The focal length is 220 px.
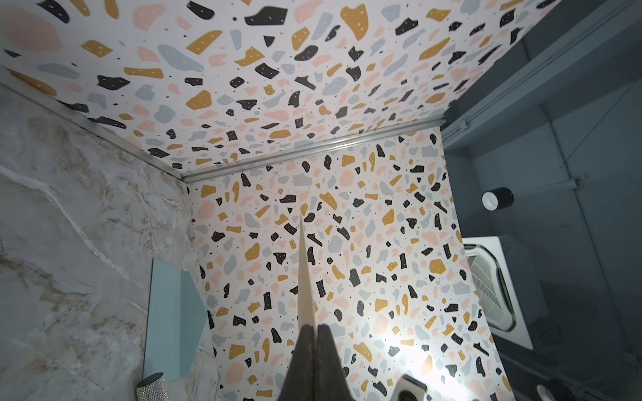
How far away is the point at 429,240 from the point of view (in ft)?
2.786

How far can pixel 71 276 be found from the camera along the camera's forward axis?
0.300 meters

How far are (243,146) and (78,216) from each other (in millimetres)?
403

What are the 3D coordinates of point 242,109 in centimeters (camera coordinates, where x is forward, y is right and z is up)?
(49.4, -16.3, 20.4)

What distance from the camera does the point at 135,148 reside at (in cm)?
49.0

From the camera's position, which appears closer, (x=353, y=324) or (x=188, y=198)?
(x=188, y=198)

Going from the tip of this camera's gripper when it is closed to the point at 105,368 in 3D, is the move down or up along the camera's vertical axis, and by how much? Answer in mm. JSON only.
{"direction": "down", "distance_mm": 164}

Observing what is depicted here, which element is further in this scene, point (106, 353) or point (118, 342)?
point (118, 342)

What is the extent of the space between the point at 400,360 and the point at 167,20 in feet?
3.234

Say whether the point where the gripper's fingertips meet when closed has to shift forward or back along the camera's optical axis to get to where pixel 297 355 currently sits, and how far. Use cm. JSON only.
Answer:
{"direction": "back", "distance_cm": 2.0}

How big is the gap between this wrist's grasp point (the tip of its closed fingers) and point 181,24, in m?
0.377

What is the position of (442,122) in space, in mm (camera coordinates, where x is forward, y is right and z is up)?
(818, 457, 296)

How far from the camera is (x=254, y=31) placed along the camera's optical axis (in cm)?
32.5

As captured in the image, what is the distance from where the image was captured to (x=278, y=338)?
0.729 metres

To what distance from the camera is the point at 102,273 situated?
34.9cm

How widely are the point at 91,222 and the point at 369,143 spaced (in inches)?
29.97

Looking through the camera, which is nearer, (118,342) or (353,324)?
(118,342)

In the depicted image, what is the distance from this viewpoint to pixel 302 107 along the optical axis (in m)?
0.545

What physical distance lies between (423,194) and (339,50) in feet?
2.012

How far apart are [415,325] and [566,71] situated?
2.108 metres

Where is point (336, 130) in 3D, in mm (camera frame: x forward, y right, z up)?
(726, 62, 236)

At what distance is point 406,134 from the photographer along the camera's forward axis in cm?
83.4

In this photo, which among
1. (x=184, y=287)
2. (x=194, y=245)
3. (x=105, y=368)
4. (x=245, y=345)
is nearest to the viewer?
(x=105, y=368)

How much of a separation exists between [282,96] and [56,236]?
1.374 ft

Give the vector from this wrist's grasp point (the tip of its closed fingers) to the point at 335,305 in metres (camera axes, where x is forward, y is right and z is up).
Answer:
(0.674, 0.063, -0.259)

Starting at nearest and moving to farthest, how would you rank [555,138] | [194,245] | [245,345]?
[194,245], [245,345], [555,138]

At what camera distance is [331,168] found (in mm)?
822
